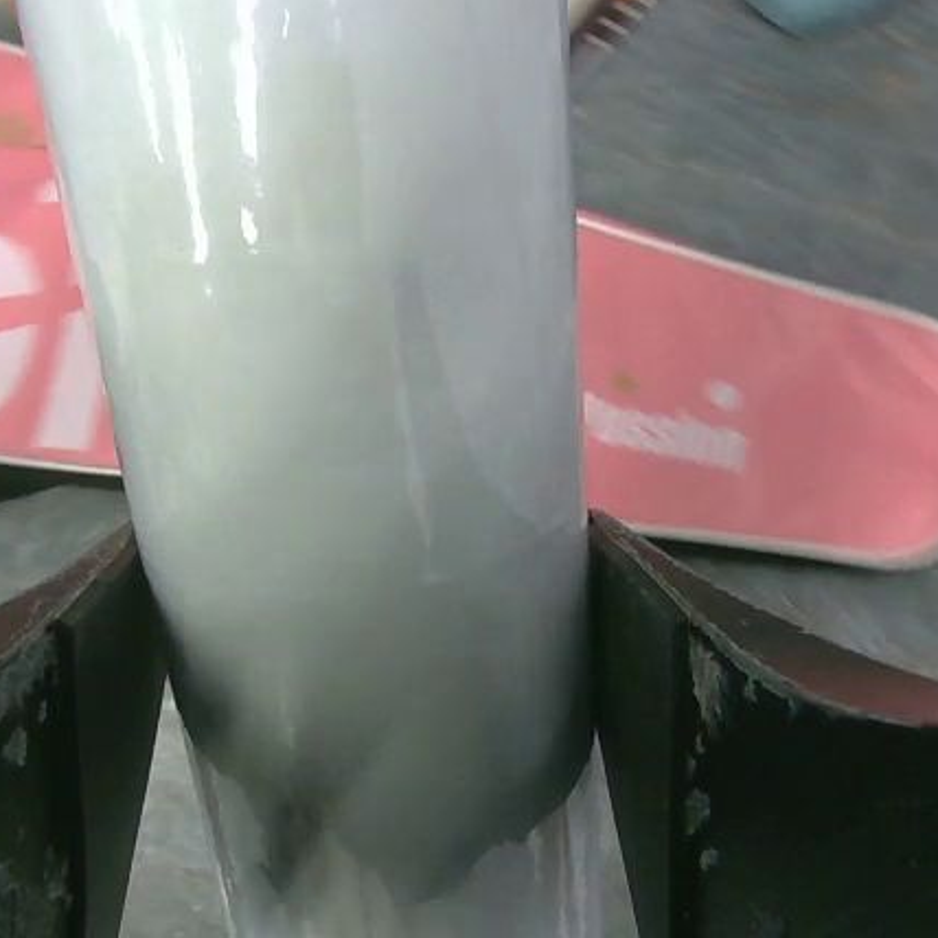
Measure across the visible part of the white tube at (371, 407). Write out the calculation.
Actual size ≈ 5.5 cm
Opposite edges: (115, 417), (577, 400)
Size in pixels = √((577 - 115)² + (417 - 400)²) = 462 px
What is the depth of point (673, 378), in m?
0.340
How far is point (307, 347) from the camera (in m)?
0.087
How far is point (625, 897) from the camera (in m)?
0.310
